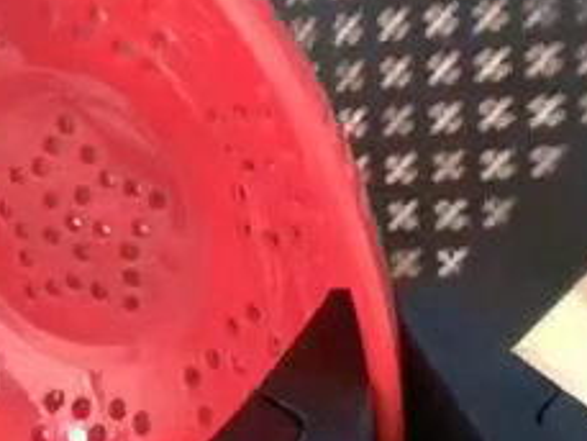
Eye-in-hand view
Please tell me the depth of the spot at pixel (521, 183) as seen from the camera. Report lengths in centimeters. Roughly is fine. about 18 centimeters
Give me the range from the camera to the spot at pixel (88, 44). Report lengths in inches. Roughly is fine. about 5 inches
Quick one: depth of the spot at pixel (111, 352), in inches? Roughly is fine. about 6 inches
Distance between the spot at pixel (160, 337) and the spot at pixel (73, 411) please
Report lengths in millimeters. about 24 millimeters
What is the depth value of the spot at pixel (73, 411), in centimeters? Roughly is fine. about 16 centimeters
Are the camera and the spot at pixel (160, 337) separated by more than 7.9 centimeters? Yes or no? yes
